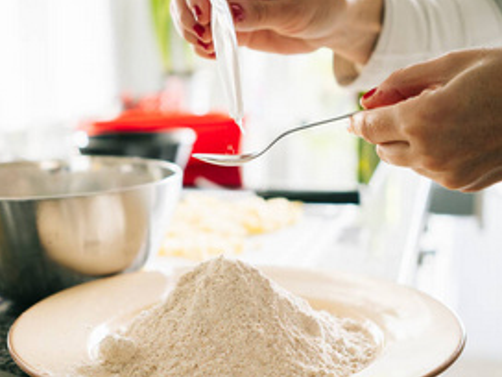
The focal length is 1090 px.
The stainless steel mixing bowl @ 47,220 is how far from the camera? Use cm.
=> 77.2 cm
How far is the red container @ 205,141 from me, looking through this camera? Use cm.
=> 134.7 cm
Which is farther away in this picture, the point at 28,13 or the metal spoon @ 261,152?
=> The point at 28,13
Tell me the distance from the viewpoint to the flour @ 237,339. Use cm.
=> 66.6 cm
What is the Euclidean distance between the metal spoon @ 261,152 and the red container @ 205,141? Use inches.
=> 23.9 in
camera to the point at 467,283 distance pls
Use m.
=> 1.928 m
